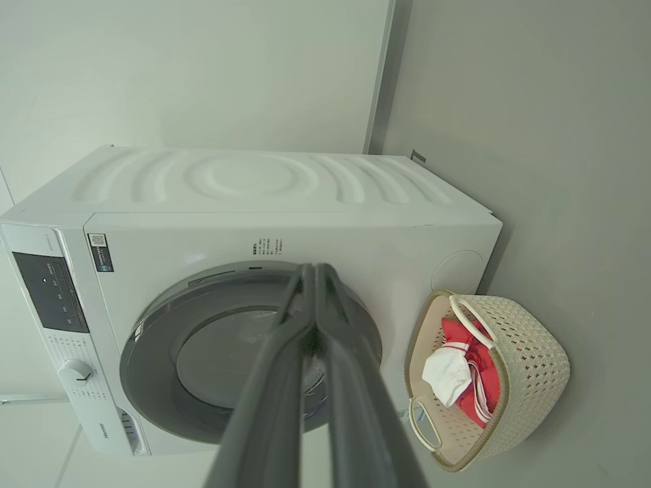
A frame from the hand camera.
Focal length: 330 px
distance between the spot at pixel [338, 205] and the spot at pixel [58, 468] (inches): 56.1
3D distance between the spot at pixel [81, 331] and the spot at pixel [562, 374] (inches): 31.1
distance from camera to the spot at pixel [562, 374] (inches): 19.6
